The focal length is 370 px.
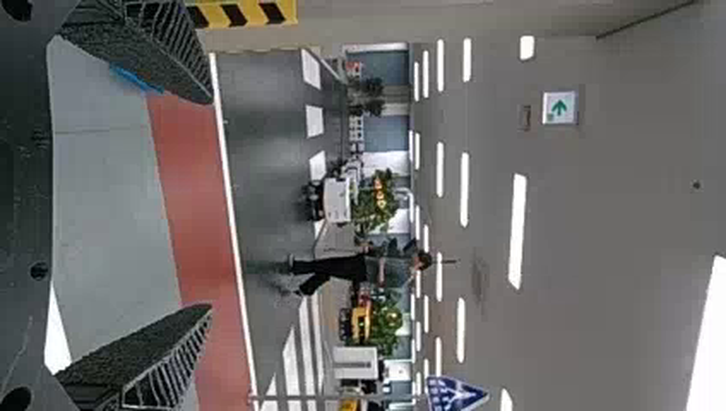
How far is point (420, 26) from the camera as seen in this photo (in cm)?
210.5

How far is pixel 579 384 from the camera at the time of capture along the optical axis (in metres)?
2.921

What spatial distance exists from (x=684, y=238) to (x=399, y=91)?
1409.6cm

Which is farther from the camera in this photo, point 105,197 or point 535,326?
point 535,326

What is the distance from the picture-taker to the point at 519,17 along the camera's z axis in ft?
6.599

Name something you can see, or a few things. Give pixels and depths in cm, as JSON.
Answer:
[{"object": "green arrow", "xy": [560, 108], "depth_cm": 273.3}]

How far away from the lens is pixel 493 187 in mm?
4913

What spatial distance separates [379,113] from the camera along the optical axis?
15.326 metres

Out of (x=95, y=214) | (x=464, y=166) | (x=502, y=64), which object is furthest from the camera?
(x=464, y=166)

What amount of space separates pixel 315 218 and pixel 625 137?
5.375 meters

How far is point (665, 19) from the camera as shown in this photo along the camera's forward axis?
6.422 feet

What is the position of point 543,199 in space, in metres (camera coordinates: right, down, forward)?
(1.693, -0.042, 3.467)

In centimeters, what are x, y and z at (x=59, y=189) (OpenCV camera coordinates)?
(-112.9, -5.5, 136.2)

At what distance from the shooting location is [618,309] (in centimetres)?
241.3

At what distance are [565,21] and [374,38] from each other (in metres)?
1.114

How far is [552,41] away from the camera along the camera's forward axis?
3206 mm

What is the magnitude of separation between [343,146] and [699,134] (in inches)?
465.12

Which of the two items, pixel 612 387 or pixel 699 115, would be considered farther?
pixel 612 387
